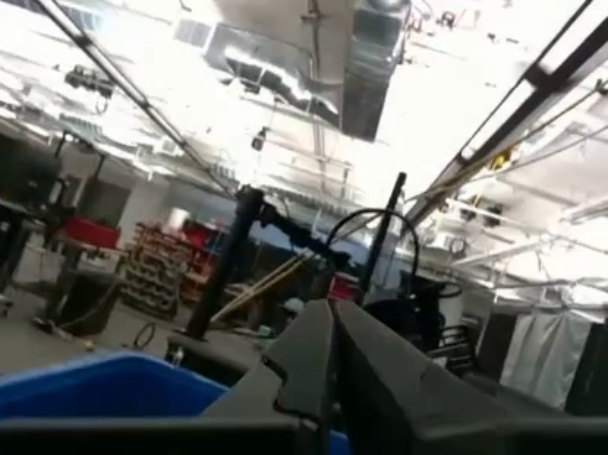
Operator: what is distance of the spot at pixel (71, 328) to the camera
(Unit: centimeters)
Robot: In this image, the depth of the spot at pixel (71, 328) is roughly 407.5 cm.
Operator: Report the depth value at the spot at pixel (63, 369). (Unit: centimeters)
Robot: Relative to the camera, the spot at pixel (63, 369) sits at a depth of 45.8 cm.
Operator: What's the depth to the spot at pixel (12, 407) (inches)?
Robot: The spot at pixel (12, 407) is at a depth of 15.3 in.
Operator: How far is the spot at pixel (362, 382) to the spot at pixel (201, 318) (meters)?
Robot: Measured point to point, the spot at pixel (362, 382) and the spot at pixel (201, 318) are 1.113 m apart.
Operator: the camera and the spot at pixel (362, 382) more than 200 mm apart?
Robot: no
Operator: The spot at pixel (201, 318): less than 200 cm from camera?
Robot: yes
